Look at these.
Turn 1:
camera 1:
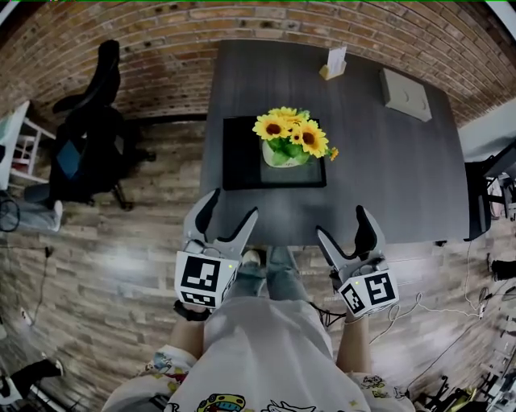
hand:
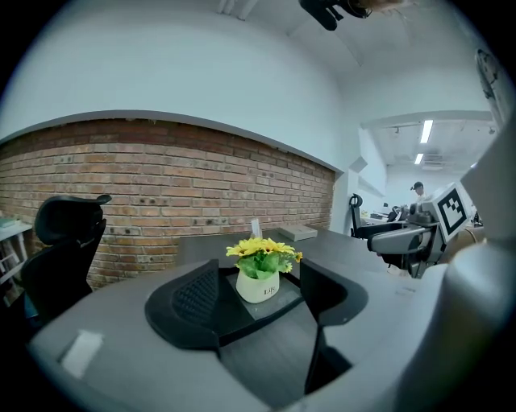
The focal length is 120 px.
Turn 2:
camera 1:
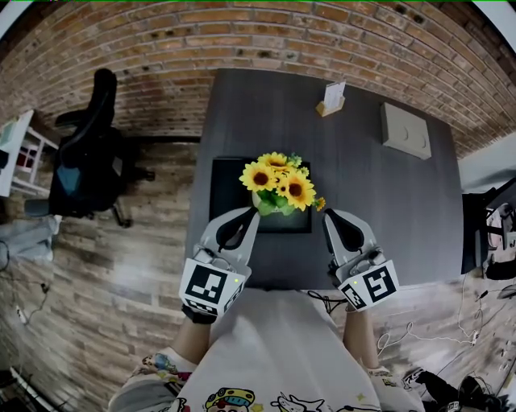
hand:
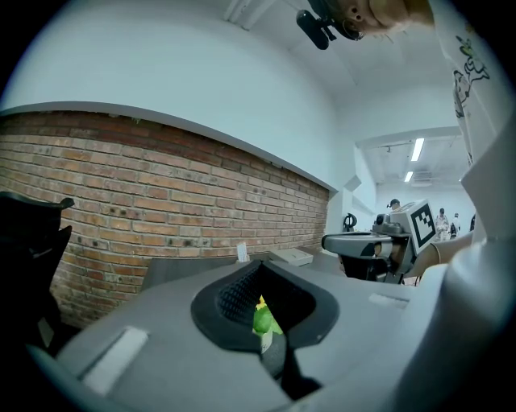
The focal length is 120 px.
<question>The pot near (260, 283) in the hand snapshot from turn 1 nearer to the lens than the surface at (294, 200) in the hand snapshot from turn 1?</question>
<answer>Yes</answer>
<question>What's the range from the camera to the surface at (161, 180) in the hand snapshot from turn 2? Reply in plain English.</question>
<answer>Close to 19.2 inches.</answer>
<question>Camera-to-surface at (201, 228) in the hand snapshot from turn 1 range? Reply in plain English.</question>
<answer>Somewhere near 27.7 inches.</answer>
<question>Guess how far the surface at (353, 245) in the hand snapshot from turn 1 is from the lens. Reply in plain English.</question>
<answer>I'd estimate 27.0 inches.</answer>
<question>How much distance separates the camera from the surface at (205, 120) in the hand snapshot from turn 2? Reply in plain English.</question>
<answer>Roughly 18.6 inches from the viewpoint.</answer>
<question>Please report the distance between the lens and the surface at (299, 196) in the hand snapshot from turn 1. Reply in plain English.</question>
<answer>44.4 inches, roughly.</answer>
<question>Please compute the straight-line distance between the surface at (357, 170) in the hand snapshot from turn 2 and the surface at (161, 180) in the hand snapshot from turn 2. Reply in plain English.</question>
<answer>About 73.9 inches.</answer>
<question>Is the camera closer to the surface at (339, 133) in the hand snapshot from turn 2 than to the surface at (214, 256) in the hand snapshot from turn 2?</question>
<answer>No</answer>
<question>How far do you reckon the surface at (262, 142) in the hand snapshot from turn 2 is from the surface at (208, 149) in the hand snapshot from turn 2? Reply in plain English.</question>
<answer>~12.2 inches</answer>
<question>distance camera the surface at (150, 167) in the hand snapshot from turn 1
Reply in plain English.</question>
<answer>Around 20.3 inches.</answer>
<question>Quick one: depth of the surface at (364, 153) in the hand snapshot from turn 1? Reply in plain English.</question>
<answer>I'd estimate 48.1 inches.</answer>
